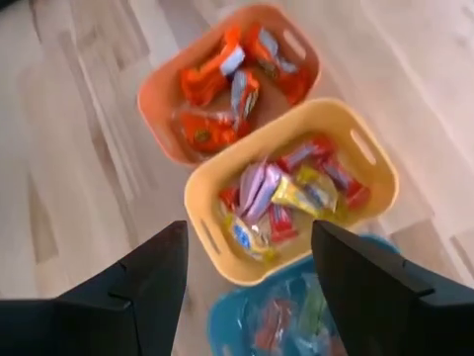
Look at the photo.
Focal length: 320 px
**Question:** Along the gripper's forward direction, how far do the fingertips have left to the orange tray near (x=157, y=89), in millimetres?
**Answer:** ~230mm

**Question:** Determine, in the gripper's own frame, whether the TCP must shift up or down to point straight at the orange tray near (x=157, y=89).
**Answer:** up

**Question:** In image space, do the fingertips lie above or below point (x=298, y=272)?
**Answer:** above

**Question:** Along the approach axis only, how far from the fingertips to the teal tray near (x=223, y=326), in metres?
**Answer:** ~0.106m

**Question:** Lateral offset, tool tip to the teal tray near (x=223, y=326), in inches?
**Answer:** 0.4in left

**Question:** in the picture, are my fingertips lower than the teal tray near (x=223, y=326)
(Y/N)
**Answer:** N

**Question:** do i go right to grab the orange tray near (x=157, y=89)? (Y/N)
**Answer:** N

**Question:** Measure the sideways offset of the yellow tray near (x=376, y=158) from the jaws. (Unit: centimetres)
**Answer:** 11.0cm right

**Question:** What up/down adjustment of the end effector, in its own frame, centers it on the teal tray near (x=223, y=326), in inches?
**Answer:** 5.8in down

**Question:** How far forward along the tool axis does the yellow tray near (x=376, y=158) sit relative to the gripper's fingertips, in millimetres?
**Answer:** ~147mm

